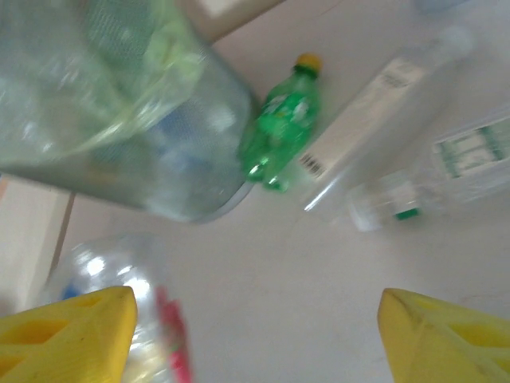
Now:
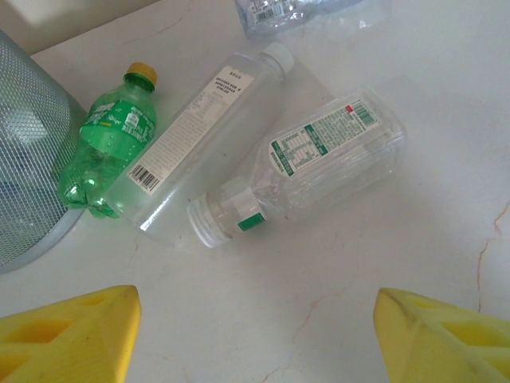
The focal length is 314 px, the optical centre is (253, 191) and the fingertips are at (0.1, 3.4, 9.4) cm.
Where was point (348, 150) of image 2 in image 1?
out of view
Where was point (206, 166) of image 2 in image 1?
[367, 158]
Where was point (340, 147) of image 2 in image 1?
out of view
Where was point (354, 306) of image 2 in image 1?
out of view
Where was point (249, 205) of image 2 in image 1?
[407, 199]
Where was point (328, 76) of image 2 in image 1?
out of view
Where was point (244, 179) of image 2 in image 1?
[404, 174]
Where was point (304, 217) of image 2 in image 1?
[464, 216]
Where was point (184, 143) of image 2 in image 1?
[349, 136]
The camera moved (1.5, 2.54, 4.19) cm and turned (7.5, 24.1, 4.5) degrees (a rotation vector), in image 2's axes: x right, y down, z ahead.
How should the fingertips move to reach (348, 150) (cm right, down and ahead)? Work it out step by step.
In image 1: out of view, so can't triangulate
Depth by eye ≈ 20.7 cm
Right of the camera = (x - centre x) * depth / focal length = (348 - 253) * 20.7 / 314 = 6.3 cm
Down from the camera = (y - centre y) * depth / focal length = (150 - 191) * 20.7 / 314 = -2.7 cm
Offset = (right, down, depth) - fingertips = (6.3, -2.7, 20.7) - (0.1, 3.4, 9.4) = (6.2, -6.1, 11.3) cm
Between the fingers? no
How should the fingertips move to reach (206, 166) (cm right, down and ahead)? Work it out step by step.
In image 1: (367, 158)
Lens distortion: small
Without the rotation = (367, 158) rotated by (-7.5, -24.1, -4.5) degrees = (229, 197)
Parallax in y = 197 - 166 = 31 px
Pixels from centre = 197 - 191 = 6 px
Depth = (focal length * move down - pixels from centre * move ahead) / parallax = (314 * 2.54 - 6 * 4.19) / 31 = (797.56 - 25.14) / 31 = 772.42 / 31 = 24.9 cm
Right of the camera = (x - centre x) * depth / focal length = (206 - 253) * 24.9 / 314 = -3.7 cm
Down from the camera = (y - centre y) * depth / focal length = (166 - 191) * 24.9 / 314 = -2.0 cm
Offset = (right, down, depth) - fingertips = (-3.7, -2.0, 24.9) - (0.1, 3.4, 9.4) = (-3.8, -5.4, 15.5) cm
Between the fingers? no
